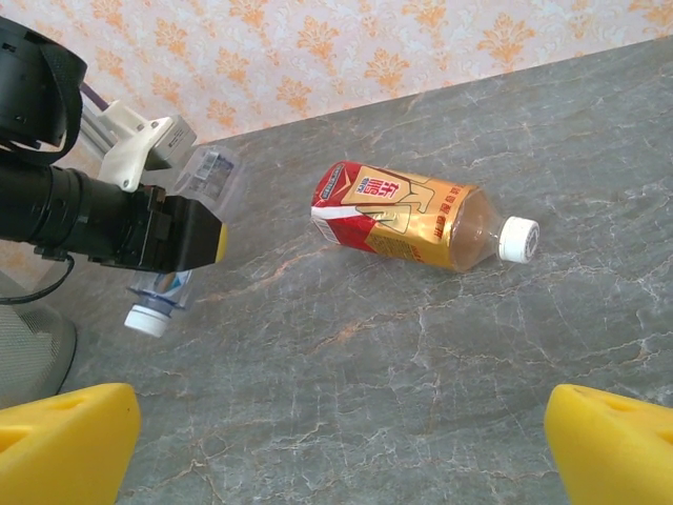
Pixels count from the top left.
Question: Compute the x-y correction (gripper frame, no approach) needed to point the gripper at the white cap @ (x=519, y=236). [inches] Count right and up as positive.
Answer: [+4.6, -1.5]

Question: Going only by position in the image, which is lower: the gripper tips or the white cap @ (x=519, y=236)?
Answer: the gripper tips

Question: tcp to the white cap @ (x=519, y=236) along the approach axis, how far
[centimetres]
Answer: 17.6

